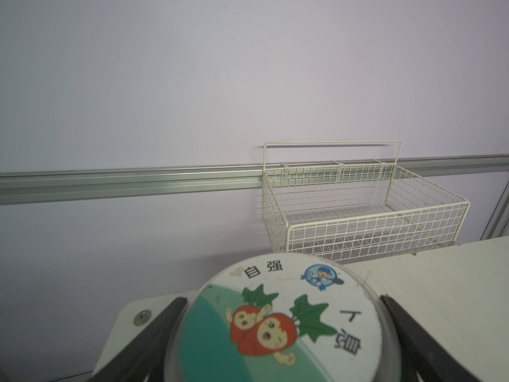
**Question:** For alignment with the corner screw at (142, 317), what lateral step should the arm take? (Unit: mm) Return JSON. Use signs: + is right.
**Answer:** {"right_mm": -115}

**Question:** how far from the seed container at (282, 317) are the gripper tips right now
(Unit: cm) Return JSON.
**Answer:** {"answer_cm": 2.1}

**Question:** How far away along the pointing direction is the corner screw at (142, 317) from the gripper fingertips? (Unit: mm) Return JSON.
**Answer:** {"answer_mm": 48}

